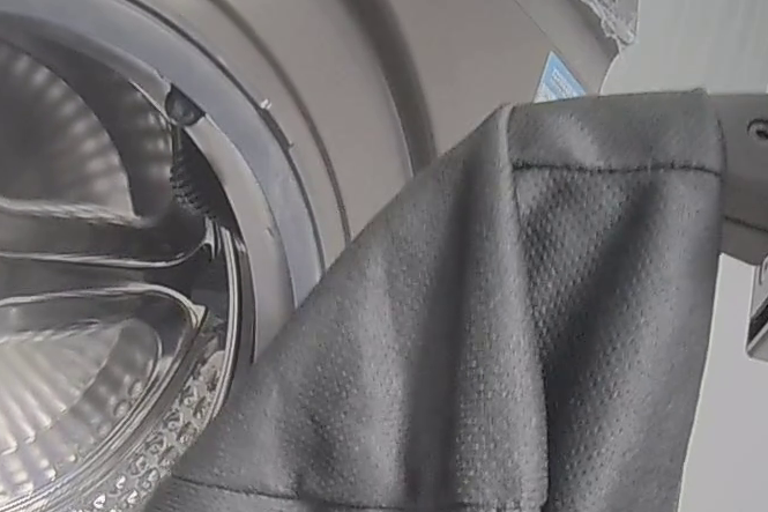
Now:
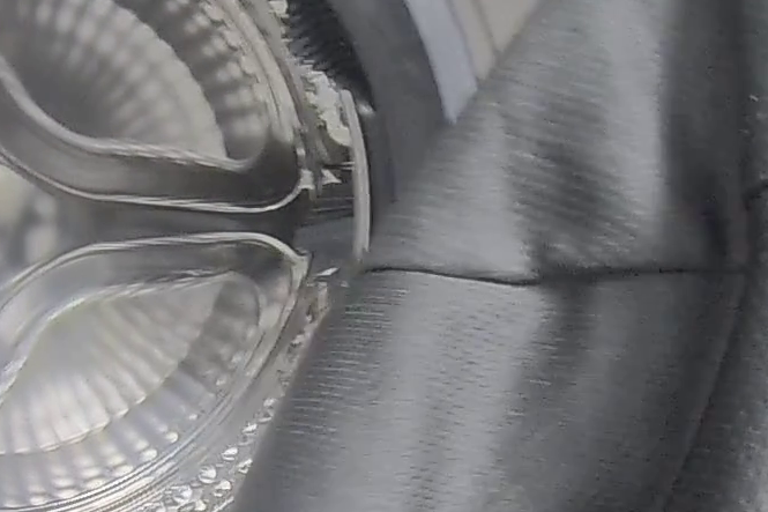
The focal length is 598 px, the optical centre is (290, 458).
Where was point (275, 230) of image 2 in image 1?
[175, 283]
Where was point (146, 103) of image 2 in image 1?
[63, 161]
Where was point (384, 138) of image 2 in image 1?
[249, 276]
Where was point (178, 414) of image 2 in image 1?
[78, 438]
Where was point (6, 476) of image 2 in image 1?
out of view
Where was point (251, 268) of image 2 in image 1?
[151, 316]
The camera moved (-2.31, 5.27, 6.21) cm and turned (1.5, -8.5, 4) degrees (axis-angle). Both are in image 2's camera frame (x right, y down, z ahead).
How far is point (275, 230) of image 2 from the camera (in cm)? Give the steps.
Match in image 1: (175, 283)
Lens distortion: too large to triangulate
Depth by eye ≈ 50.6 cm
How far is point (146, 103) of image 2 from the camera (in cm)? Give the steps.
Match in image 1: (63, 161)
Lens distortion: too large to triangulate
Depth by eye ≈ 41.0 cm
